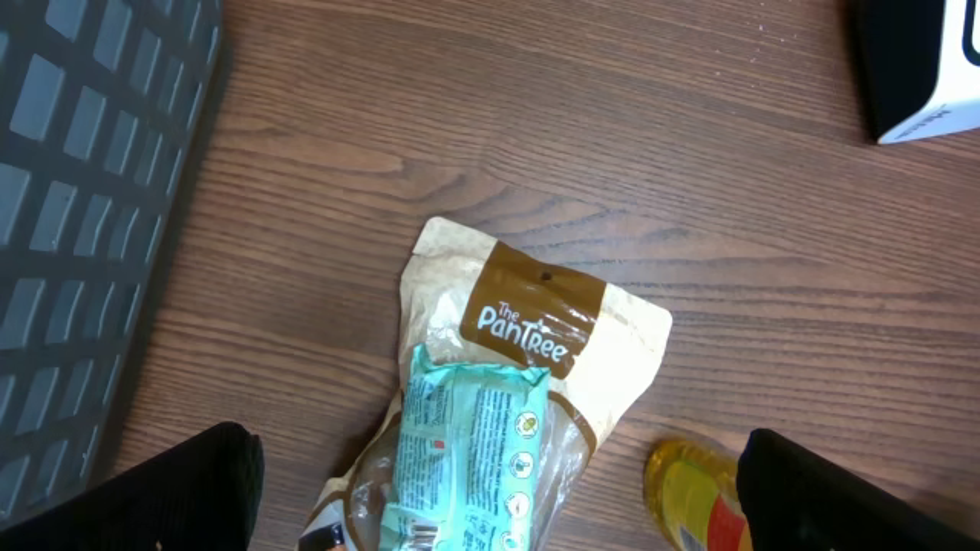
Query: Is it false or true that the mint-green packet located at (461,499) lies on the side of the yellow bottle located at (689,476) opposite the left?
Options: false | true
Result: false
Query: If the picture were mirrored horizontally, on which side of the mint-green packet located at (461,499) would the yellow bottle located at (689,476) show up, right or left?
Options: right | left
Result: left
